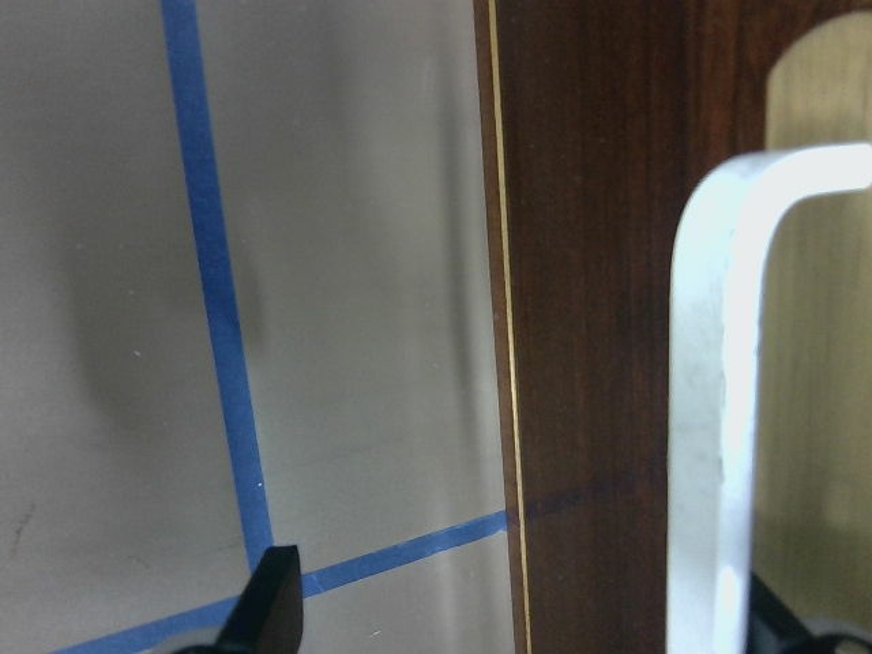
Need the vertical delta between the gripper's pointing axis and the white handle at 710,409 in tool coordinates. Measure in mm. -> Up by 46 mm.
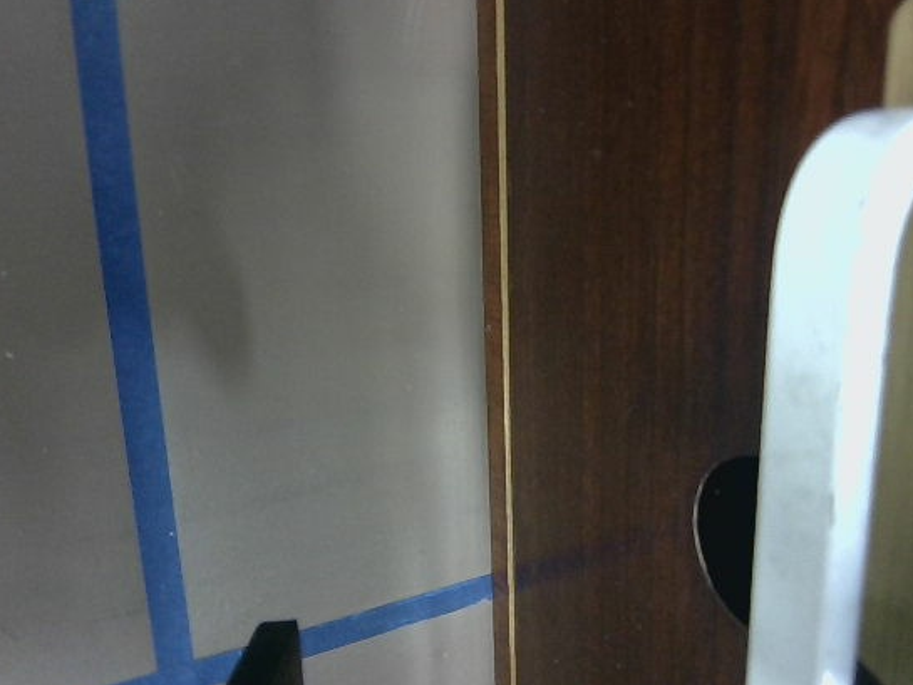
Need the vertical delta between the gripper's pointing axis and the drawer at 652,285 in tool coordinates. Measure in mm. -> Up by 71 mm.
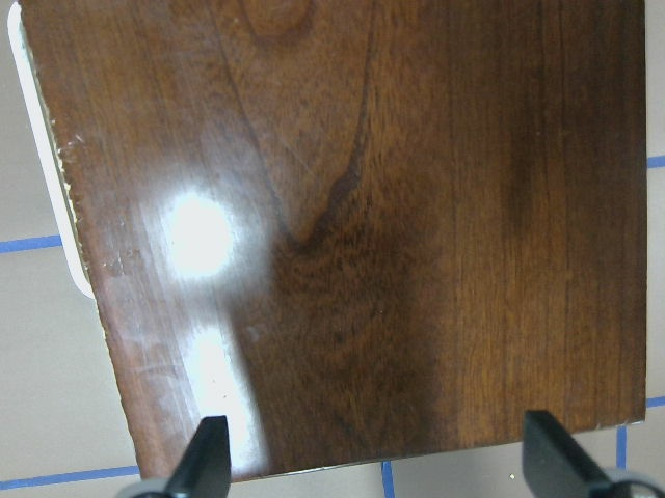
Need the vertical delta between the gripper's pointing axis and the pale handle at 42,156 in tool coordinates. Measure in mm. -> Up by 110 mm.
